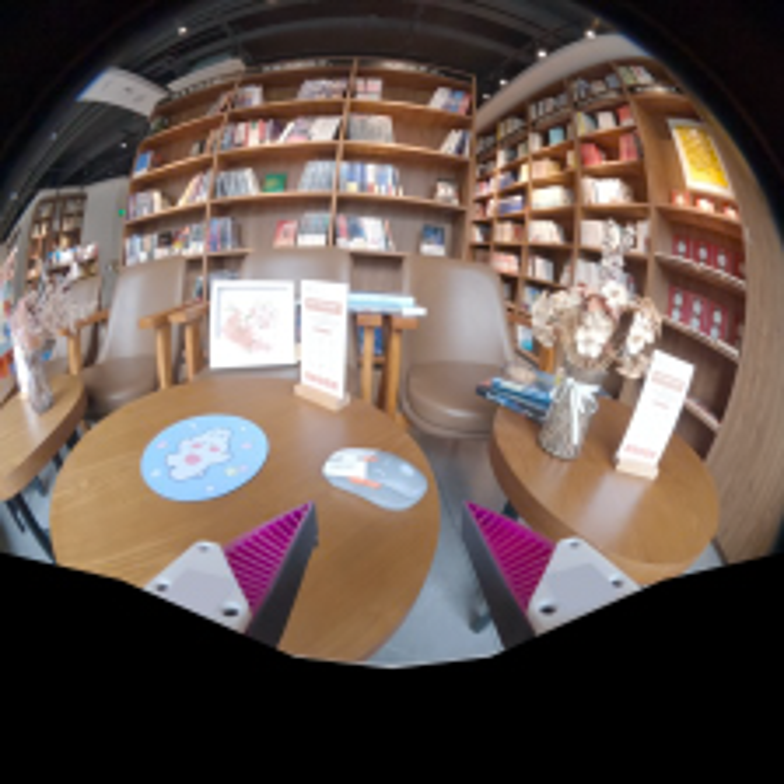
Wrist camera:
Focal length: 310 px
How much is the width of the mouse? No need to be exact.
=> around 6 centimeters
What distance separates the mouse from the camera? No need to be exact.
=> around 33 centimeters
